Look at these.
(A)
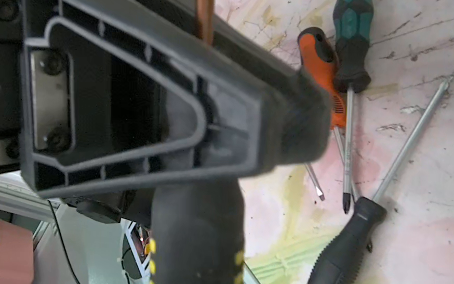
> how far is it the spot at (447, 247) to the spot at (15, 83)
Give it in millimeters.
281
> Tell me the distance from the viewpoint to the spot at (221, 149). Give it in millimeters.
73
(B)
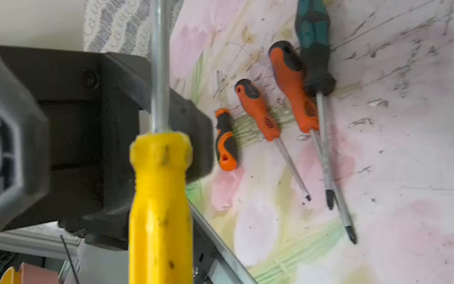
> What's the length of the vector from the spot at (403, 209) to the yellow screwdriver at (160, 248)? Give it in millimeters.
253
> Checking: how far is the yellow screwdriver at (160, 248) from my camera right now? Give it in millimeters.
75
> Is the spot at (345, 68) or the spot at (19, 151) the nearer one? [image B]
spot at (19, 151)
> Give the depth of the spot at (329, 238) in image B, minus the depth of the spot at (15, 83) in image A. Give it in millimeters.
221
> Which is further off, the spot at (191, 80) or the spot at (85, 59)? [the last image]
spot at (191, 80)
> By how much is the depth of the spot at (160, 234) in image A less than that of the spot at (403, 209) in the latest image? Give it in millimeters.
196
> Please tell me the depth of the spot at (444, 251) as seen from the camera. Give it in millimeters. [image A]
271
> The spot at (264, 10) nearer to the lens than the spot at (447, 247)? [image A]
No.
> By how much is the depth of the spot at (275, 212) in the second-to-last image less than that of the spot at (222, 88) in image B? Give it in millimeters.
130
